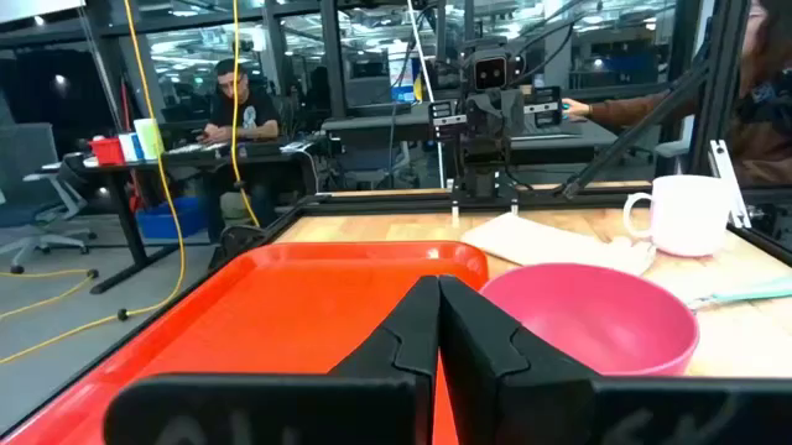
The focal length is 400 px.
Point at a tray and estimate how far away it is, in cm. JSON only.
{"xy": [292, 304], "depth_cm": 48.5}
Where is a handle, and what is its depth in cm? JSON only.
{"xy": [641, 234], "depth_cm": 55.5}
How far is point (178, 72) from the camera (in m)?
3.52
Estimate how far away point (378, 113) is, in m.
1.18
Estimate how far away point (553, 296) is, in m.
0.37
